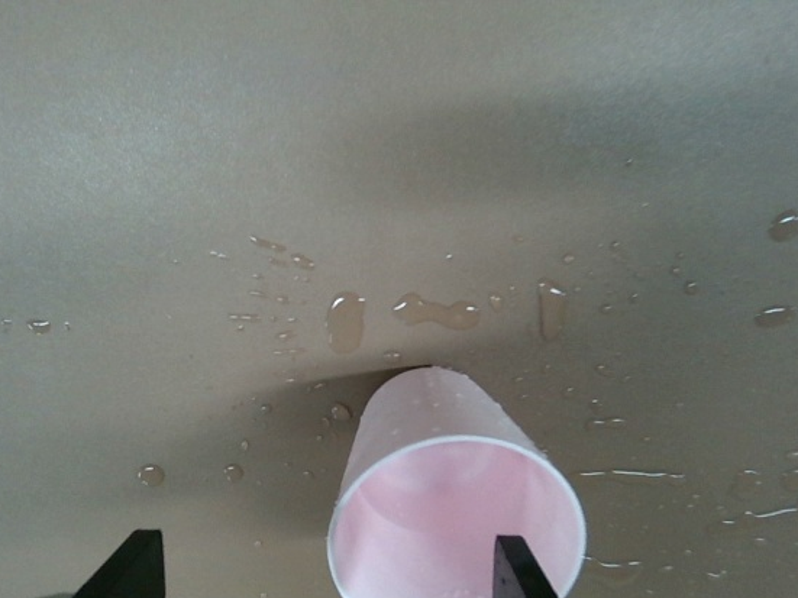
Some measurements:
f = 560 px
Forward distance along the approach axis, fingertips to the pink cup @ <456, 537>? 50 millimetres
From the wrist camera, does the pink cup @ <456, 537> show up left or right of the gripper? Right
